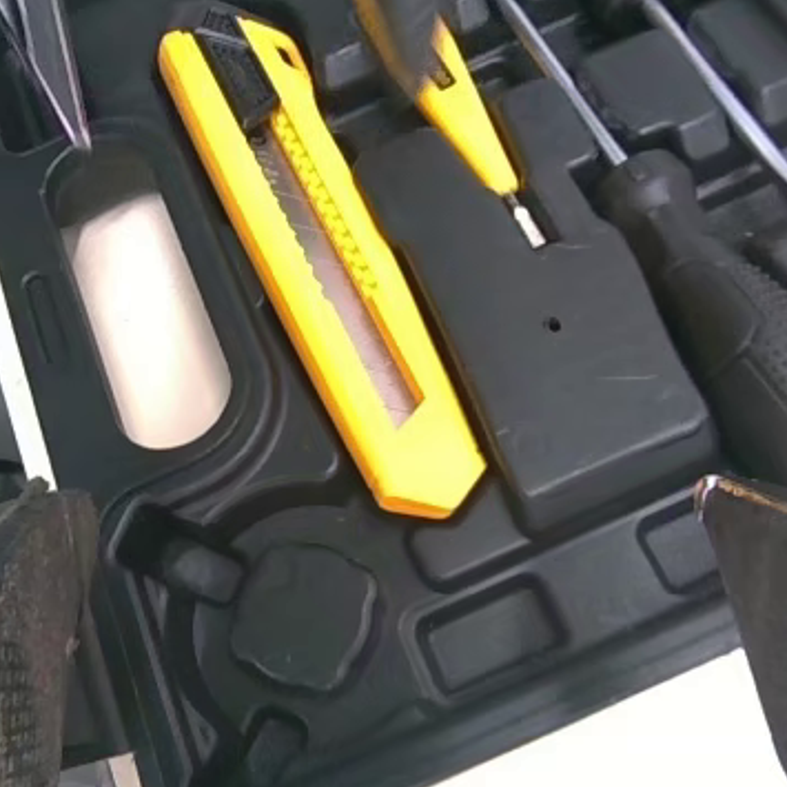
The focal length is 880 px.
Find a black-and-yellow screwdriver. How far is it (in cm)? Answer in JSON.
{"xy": [783, 384], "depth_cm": 15.3}
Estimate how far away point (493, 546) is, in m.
0.165
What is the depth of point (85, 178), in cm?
20.7
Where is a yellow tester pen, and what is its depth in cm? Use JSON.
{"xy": [238, 74], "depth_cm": 20.4}
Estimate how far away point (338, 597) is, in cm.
16.3
